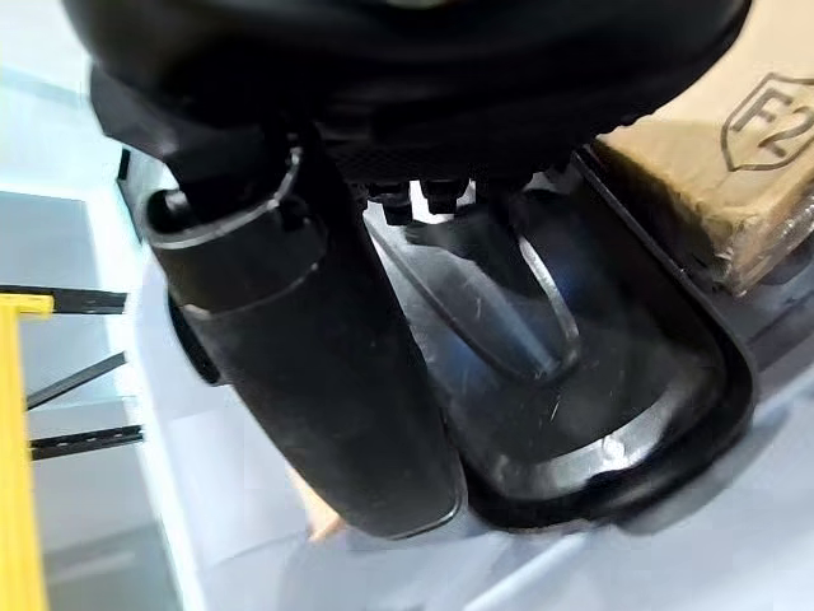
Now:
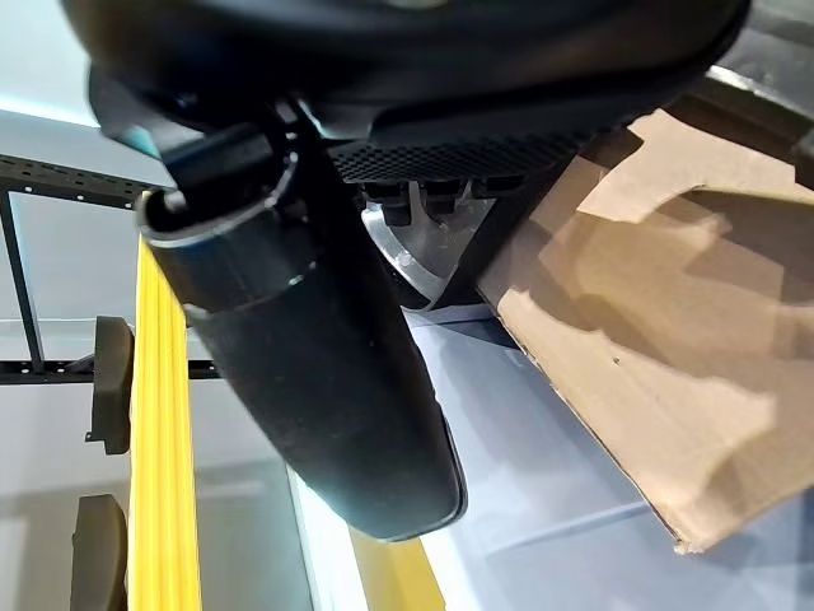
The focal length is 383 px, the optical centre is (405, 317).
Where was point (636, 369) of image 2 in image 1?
hidden
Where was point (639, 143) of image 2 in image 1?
hidden
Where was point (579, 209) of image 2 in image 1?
hidden
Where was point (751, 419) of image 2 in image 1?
hidden
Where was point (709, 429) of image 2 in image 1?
hidden
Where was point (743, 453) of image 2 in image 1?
hidden
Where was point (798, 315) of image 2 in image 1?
hidden
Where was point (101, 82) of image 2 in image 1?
on the gripper
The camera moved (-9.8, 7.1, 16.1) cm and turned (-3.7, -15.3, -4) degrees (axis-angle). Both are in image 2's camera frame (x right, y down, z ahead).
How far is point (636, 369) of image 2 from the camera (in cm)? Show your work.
Same point in image 1: hidden, so can't triangulate
Depth ≈ 17.4 cm
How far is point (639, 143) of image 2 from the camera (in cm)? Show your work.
Same point in image 1: hidden, so can't triangulate
Depth ≈ 16.9 cm
